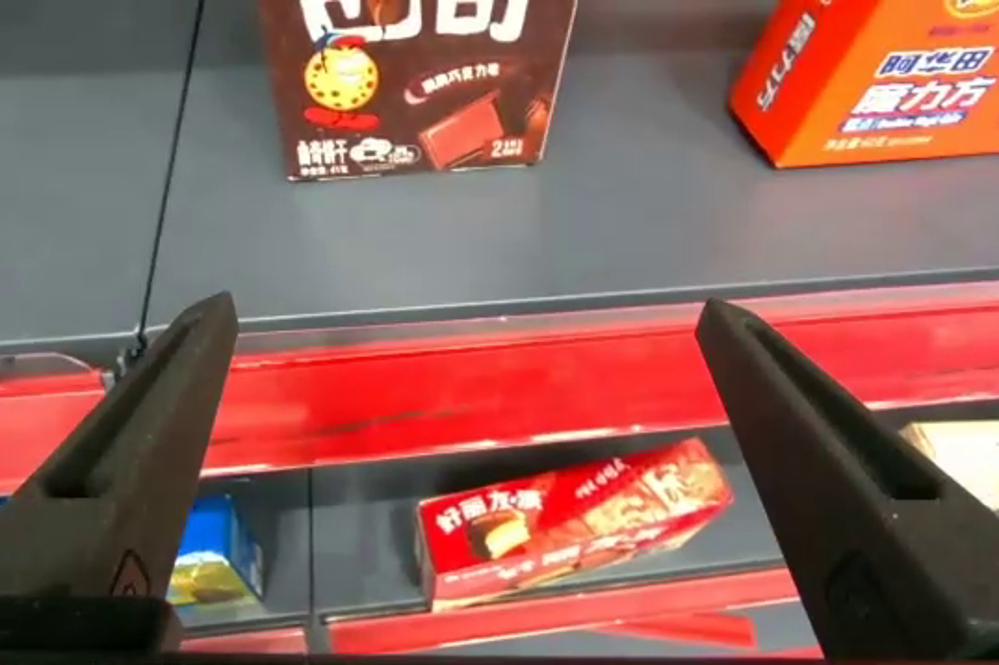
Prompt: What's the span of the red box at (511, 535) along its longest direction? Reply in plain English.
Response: 0.247 metres end to end.

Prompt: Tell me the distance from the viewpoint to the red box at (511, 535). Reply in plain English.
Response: The depth is 0.452 metres.

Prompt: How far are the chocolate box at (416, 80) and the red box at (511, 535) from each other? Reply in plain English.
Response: Around 0.357 metres, point to point.

